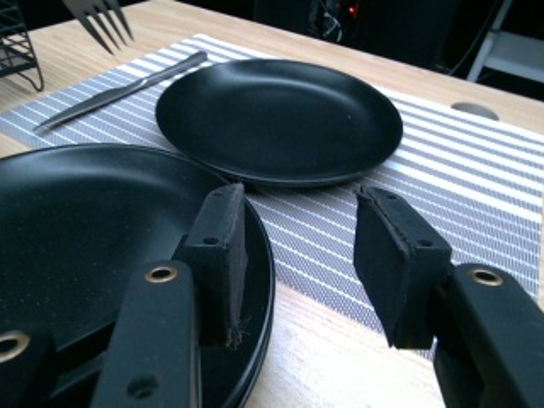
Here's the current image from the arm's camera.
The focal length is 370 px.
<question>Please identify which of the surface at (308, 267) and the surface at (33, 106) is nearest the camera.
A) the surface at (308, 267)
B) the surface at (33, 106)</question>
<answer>A</answer>
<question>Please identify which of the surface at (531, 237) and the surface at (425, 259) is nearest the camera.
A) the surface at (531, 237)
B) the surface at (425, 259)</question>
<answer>B</answer>
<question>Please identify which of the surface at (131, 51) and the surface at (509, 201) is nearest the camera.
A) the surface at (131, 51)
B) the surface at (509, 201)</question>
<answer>B</answer>
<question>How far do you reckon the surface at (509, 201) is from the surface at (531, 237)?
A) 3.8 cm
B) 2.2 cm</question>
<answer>A</answer>
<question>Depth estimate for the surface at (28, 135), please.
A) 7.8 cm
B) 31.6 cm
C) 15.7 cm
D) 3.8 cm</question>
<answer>B</answer>
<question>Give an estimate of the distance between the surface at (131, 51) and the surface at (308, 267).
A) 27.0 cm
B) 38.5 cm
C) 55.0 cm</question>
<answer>B</answer>
